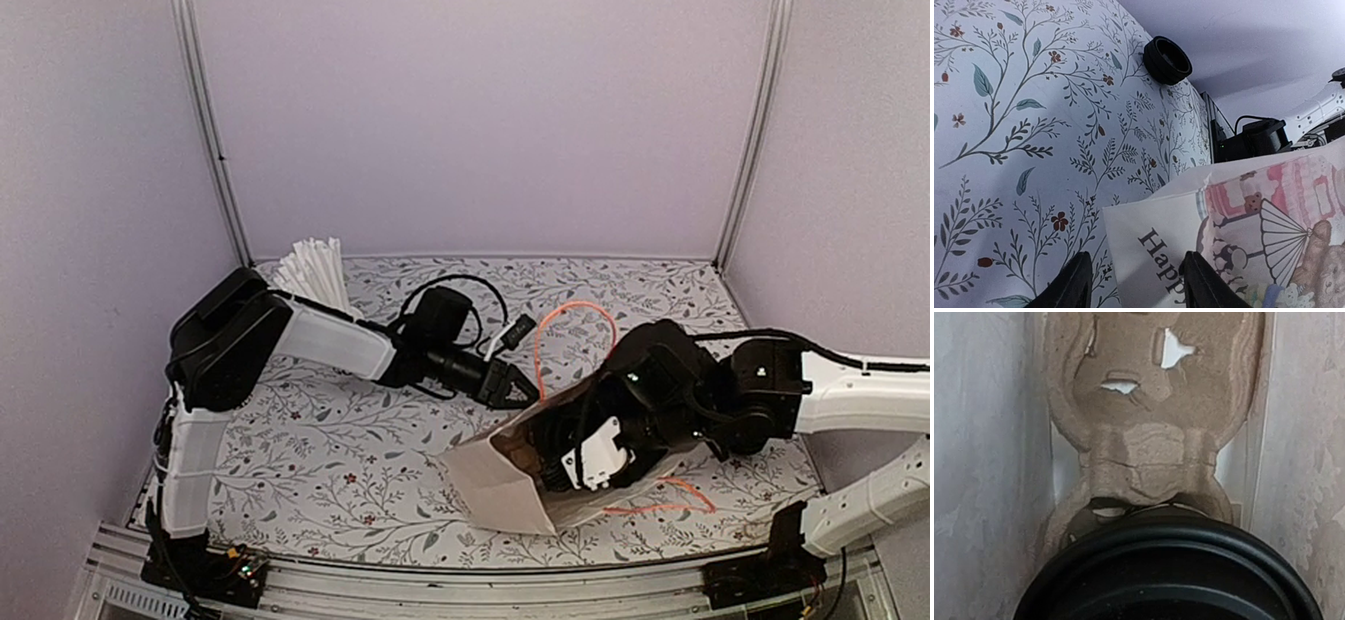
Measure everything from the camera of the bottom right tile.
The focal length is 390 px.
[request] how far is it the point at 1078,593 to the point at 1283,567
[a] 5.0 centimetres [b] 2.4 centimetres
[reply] a
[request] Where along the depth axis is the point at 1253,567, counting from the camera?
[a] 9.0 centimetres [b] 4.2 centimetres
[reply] a
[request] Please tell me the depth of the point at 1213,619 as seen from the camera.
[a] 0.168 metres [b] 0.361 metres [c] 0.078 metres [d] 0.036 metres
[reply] c
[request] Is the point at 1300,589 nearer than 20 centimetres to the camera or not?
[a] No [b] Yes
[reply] b
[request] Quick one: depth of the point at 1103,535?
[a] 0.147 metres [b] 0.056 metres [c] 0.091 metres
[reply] c
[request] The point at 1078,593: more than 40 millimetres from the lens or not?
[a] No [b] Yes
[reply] b
